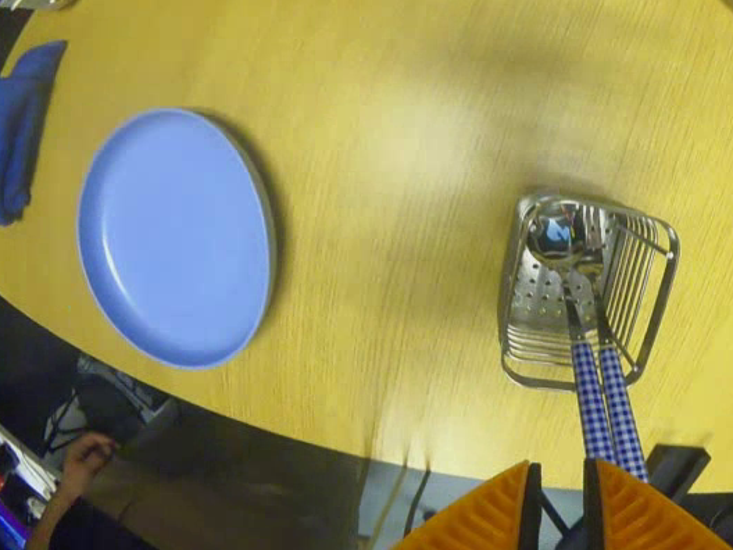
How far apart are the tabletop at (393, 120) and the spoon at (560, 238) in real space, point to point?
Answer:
approximately 14 centimeters
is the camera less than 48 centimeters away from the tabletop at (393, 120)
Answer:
yes
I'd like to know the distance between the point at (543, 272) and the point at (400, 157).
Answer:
approximately 13 centimeters
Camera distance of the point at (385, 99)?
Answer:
approximately 29 centimeters
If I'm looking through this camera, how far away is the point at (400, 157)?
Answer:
approximately 29 centimeters
